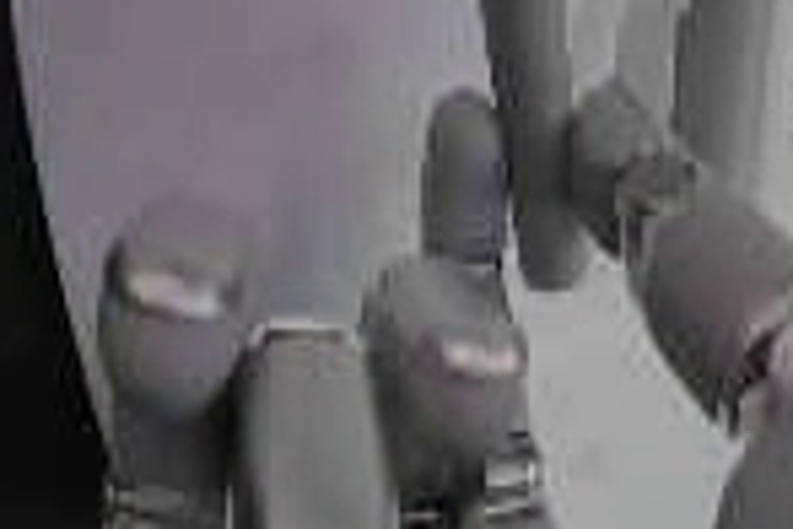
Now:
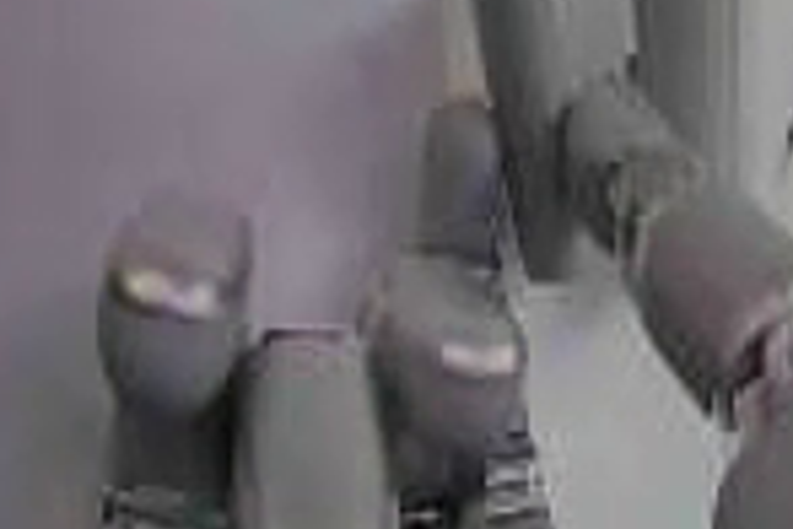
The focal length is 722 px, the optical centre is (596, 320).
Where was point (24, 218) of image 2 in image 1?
[181, 58]
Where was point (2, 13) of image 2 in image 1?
out of view
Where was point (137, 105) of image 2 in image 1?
out of view
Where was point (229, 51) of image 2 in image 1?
out of view
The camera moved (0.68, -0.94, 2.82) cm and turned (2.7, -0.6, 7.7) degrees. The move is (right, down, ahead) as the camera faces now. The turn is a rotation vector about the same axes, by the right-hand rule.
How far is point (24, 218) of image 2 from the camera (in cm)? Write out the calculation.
In image 1: (181, 58)
Lens distortion: too large to triangulate
Depth ≈ 8.2 cm
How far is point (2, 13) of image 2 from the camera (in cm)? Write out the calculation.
In image 1: out of view, so can't triangulate
Depth ≈ 7.4 cm
